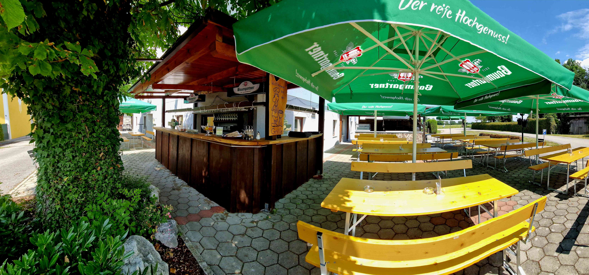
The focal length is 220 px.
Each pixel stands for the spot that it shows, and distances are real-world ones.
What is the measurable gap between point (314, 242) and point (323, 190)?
3.30 m

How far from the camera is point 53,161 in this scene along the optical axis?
2279 millimetres

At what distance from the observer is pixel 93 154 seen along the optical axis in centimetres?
247

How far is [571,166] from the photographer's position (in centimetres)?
645

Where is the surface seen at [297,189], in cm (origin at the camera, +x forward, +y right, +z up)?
(480, 6, -113)

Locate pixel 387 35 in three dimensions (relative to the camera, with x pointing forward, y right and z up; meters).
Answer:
(3.06, 1.31, 1.43)

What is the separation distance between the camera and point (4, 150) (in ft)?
31.9

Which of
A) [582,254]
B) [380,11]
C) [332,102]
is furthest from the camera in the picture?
[332,102]

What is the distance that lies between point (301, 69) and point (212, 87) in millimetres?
4781

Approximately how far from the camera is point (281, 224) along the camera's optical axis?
3205 mm

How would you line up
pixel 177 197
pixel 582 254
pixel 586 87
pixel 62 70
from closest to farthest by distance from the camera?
pixel 62 70 → pixel 582 254 → pixel 177 197 → pixel 586 87

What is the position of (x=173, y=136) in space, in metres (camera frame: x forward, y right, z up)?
(6.07, -3.36, 0.02)

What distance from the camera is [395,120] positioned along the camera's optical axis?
18.4m

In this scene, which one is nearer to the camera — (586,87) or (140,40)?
(140,40)

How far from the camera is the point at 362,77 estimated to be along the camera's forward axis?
163 inches

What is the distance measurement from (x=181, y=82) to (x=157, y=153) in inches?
122

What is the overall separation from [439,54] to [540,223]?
2.80m

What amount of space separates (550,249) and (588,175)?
3.33 meters

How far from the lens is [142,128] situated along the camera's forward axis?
61.7 feet

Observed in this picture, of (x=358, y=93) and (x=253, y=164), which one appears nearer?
(x=253, y=164)

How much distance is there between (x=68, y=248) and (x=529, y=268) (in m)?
4.04

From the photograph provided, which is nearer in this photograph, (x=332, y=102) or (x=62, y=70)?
(x=62, y=70)

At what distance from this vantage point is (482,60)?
3.08 m
